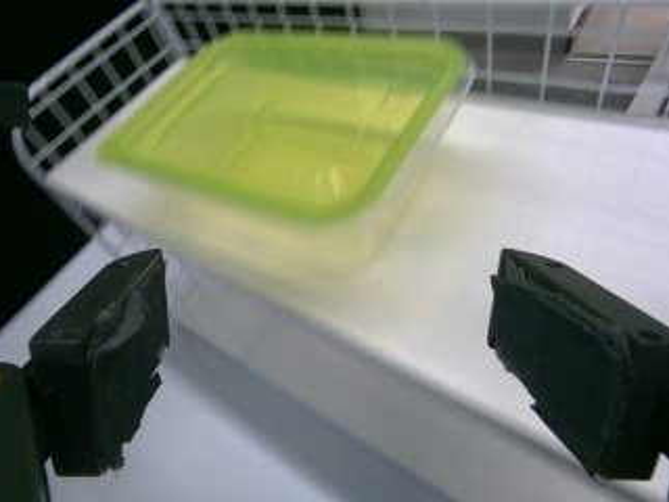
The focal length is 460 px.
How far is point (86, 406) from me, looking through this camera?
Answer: Approximately 6.2 centimeters.
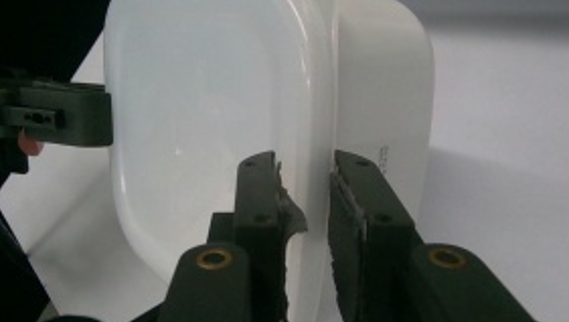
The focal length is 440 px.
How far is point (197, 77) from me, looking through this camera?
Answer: Approximately 16.1 centimeters.
